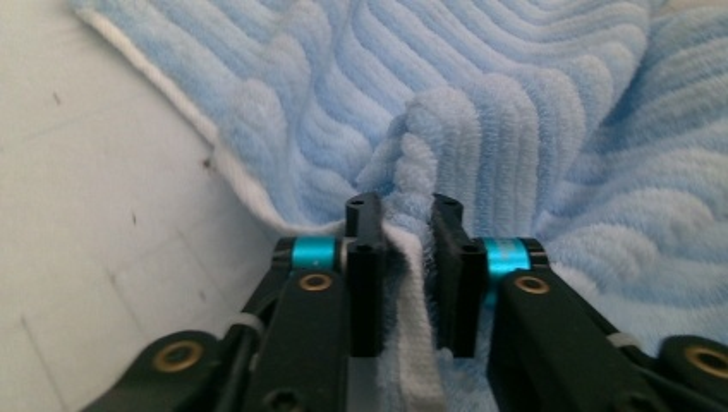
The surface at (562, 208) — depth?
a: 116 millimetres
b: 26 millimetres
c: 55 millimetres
a: 116 millimetres
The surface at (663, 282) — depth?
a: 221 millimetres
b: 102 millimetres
b: 102 millimetres
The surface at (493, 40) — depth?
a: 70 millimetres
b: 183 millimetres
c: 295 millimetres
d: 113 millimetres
b: 183 millimetres
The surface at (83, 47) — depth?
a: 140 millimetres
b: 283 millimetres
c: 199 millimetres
a: 140 millimetres
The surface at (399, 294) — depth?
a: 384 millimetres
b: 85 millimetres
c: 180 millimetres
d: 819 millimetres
b: 85 millimetres
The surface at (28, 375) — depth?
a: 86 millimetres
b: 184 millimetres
a: 86 millimetres
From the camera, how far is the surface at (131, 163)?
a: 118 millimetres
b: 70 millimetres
a: 118 millimetres
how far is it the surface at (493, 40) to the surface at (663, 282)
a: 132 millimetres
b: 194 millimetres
a: 132 millimetres
